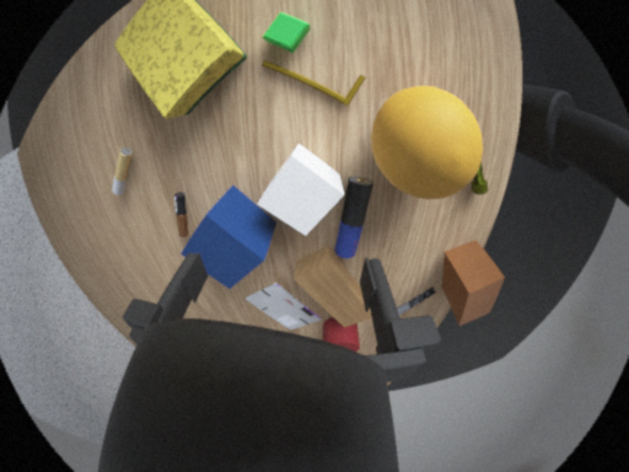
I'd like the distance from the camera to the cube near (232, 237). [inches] 4.9 inches
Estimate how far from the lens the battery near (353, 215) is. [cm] 14.8 centimeters
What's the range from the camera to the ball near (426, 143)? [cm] 7.5 centimeters
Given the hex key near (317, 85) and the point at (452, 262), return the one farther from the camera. The point at (452, 262)
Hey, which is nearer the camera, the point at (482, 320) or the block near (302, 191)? The block near (302, 191)
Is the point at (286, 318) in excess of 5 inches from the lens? Yes
